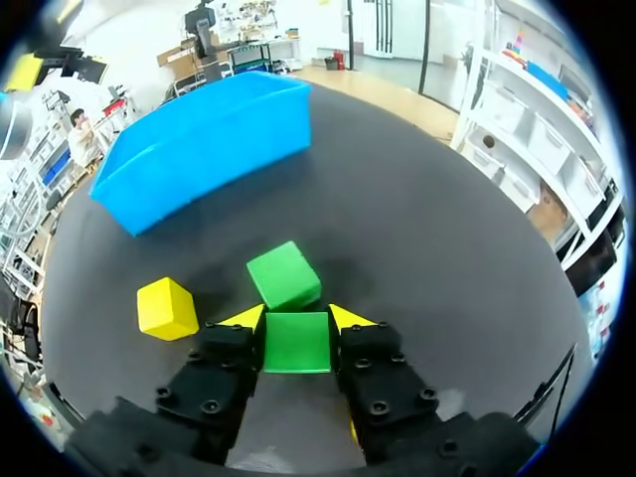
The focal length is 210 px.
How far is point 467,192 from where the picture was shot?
15.8 cm

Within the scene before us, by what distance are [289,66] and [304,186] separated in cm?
398.6

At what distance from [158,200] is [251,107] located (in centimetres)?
11.8

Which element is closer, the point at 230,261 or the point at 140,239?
the point at 230,261

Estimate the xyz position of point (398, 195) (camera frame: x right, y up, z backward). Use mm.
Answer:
(78, 31, -162)

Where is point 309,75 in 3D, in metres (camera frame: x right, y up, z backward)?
(0.072, 2.509, -2.678)

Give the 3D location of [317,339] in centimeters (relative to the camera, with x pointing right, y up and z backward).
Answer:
(0.6, -4.9, -8.8)

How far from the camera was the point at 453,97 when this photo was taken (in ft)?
5.955

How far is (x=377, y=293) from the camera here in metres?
0.119

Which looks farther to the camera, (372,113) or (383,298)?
(372,113)

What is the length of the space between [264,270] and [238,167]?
123 mm

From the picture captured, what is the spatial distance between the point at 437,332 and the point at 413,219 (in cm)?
8.6

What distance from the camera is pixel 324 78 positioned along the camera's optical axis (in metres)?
2.502

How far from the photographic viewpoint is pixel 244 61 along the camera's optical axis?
2.526m

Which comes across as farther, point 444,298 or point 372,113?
point 372,113

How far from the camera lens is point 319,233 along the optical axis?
148 mm

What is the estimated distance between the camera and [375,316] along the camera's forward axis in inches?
4.39

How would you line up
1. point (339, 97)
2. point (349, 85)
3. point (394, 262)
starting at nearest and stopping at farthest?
point (394, 262), point (339, 97), point (349, 85)

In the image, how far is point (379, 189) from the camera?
167 mm

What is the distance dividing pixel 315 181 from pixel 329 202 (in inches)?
1.07

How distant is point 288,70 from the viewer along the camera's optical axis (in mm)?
2848

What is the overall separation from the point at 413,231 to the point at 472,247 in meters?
0.055

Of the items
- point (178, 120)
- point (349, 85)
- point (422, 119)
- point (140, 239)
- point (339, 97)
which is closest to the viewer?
point (140, 239)
